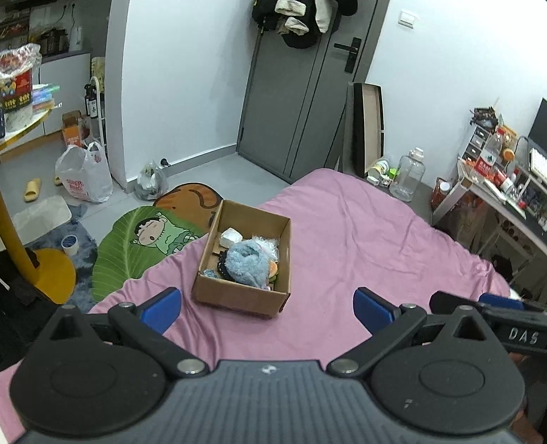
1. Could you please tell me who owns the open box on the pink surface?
I'm sorry, but the photo can't show who owns the box.
2. Checking: how far is the point at (395,158) from the brown cardboard box at (243,298) (mm)?
approximately 1226 mm
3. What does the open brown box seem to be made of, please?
It seems to be made of cardboard.
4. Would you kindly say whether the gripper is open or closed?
The gripper is open, with its two jaws spread apart.
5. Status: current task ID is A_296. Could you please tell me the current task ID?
It is A_296.
